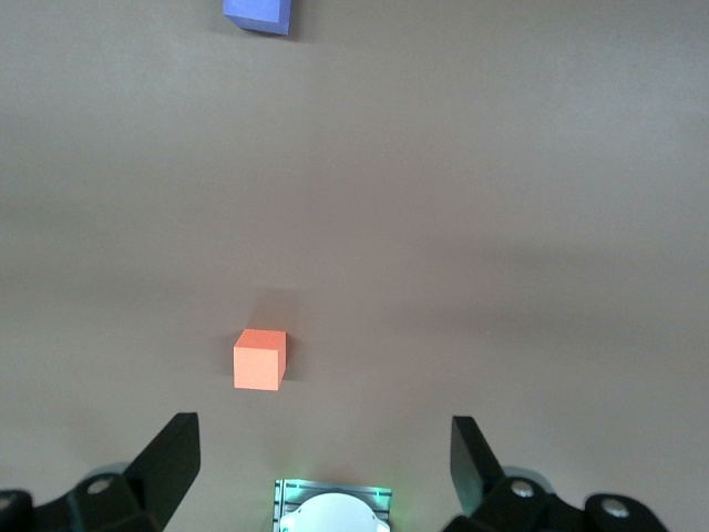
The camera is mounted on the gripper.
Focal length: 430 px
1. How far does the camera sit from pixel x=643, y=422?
approximately 67.1 centimeters
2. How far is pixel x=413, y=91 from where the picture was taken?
approximately 52.6 centimeters
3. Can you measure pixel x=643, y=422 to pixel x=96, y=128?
approximately 90.1 centimeters
